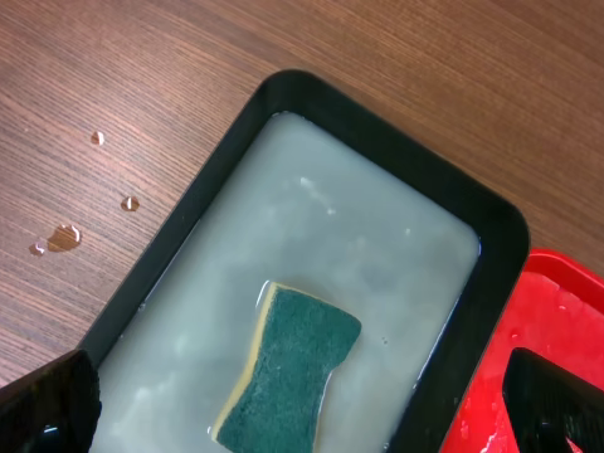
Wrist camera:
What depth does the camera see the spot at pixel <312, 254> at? Approximately 26.1 cm.
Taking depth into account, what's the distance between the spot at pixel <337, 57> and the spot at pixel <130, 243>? Approximately 19.2 cm.
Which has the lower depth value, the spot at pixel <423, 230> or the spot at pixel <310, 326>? The spot at pixel <310, 326>.
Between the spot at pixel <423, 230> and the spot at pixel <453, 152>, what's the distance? Approximately 6.6 cm.
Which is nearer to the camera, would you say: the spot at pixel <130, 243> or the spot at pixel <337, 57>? The spot at pixel <130, 243>.
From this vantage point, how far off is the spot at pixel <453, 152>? Approximately 29.6 cm.
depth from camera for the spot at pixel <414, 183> Approximately 27.4 cm.
